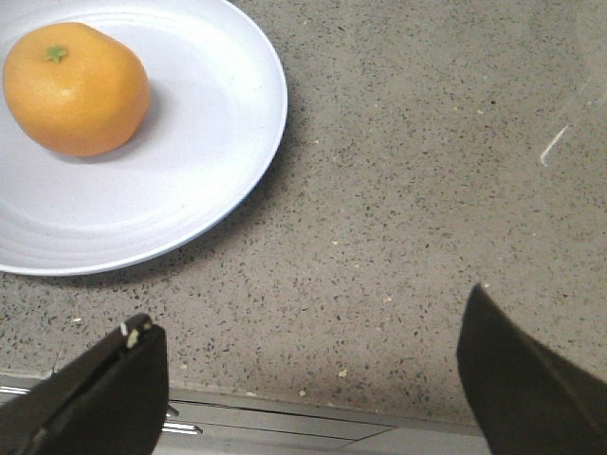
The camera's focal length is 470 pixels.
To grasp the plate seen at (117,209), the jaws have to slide left.
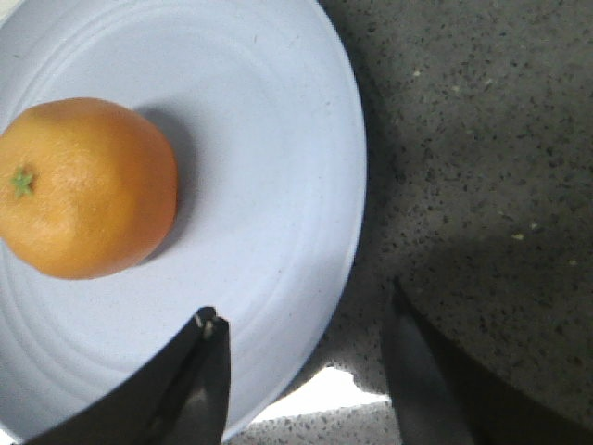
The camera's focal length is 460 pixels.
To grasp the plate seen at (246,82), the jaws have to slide left.
